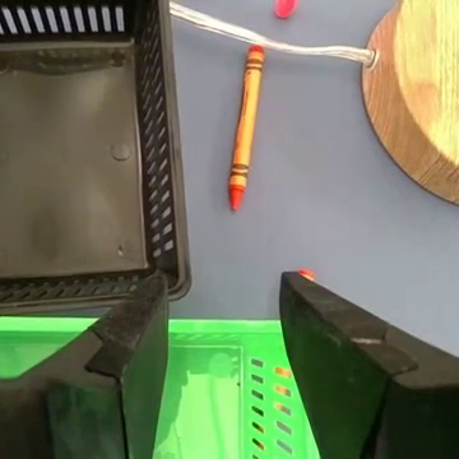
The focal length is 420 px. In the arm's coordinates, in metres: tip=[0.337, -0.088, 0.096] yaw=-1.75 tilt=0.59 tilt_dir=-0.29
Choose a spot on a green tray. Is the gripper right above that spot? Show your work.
Green tray: at (231, 416)
Going straight down, the gripper lands at: (188, 311)
Error right in the picture ≈ 0.020 m
Error up in the picture ≈ -0.049 m
Picture right, in the arm's axes = (cos(yaw), sin(yaw)) = (cos(-1.75), sin(-1.75)) = (-0.178, -0.984)
Picture up, in the arm's axes = (-sin(yaw), cos(yaw)) = (0.984, -0.178)
Move = error right × picture right + error up × picture up = 0.020 × (-0.178, -0.984) + (-0.049) × (0.984, -0.178) = (-0.052, -0.011) m
New position = tip + move = (0.337, -0.088) + (-0.052, -0.011) = (0.285, -0.099) m
Distance to move = √((-0.052)² + (-0.011)²) = 0.053 m
Lined up (within 0.02 m)? 0.053 ≥ 0.02, so no
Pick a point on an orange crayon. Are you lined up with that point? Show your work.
Orange crayon: at (242, 152)
Going straight down, the gripper lands at: (188, 311)
Error right in the picture ≈ 0.028 m
Error up in the picture ≈ 0.081 m
Picture right, in the arm's axes = (cos(yaw), sin(yaw)) = (cos(-1.75), sin(-1.75)) = (-0.178, -0.984)
Picture up, in the arm's axes = (-sin(yaw), cos(yaw)) = (0.984, -0.178)
Move = error right × picture right + error up × picture up = 0.028 × (-0.178, -0.984) + 0.081 × (0.984, -0.178) = (0.075, -0.042) m
New position = tip + move = (0.337, -0.088) + (0.075, -0.042) = (0.412, -0.130) m
Distance to move = √(0.075² + (-0.042)²) = 0.086 m
Lined up (within 0.02 m)? 0.086 ≥ 0.02, so no
